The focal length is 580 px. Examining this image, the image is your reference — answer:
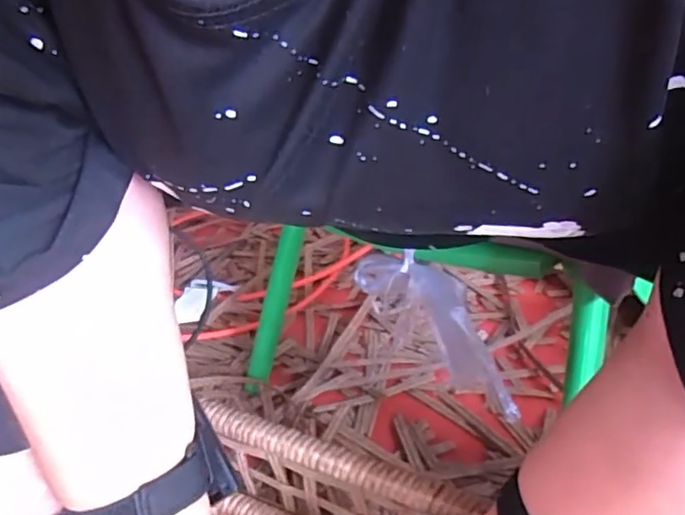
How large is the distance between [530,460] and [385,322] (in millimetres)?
532

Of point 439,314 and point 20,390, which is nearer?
point 20,390

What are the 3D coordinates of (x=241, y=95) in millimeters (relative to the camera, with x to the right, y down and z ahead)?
(-33, -52, 187)

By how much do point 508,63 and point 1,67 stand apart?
0.156 m

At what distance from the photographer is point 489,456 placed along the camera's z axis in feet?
1.994

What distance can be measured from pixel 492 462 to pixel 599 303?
210 millimetres

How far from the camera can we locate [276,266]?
66.8 cm

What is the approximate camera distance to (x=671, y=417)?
0.211 metres

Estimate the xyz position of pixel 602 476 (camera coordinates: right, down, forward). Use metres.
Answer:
(0.106, 0.089, 0.238)

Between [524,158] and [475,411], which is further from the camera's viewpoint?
[475,411]

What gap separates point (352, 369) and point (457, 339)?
0.311m

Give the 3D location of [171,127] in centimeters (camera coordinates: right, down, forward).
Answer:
(-5.7, -4.4, 19.3)

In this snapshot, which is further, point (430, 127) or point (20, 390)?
point (20, 390)

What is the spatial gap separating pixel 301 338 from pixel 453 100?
68.1 centimetres

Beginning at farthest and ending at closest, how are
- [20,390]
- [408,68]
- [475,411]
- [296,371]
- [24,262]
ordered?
1. [296,371]
2. [475,411]
3. [20,390]
4. [24,262]
5. [408,68]

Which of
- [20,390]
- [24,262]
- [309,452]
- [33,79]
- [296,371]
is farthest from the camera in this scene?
[296,371]

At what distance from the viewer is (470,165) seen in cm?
18.6

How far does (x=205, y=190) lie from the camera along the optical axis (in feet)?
0.736

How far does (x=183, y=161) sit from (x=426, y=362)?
0.576 metres

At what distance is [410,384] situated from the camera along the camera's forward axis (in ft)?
2.310

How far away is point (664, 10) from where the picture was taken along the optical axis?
125 mm

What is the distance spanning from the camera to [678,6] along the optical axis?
0.123 meters

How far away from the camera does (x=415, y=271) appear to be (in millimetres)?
478
